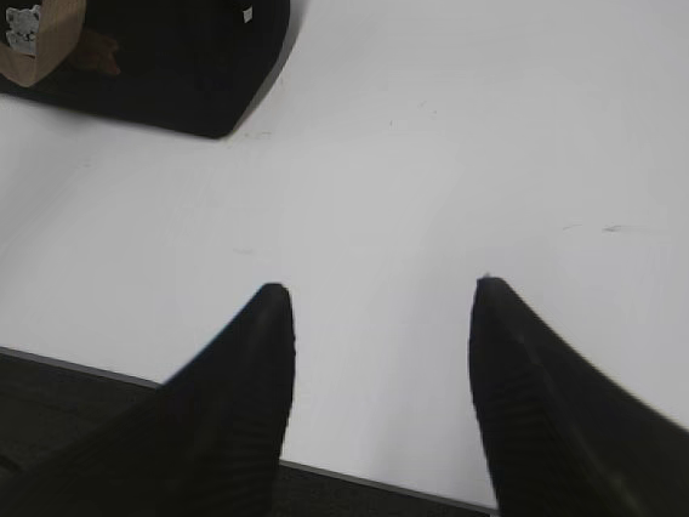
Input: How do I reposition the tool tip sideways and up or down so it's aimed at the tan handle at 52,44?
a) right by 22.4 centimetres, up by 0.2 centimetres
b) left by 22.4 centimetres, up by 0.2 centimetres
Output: b) left by 22.4 centimetres, up by 0.2 centimetres
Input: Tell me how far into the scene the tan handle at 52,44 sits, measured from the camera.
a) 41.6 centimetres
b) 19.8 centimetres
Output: a) 41.6 centimetres
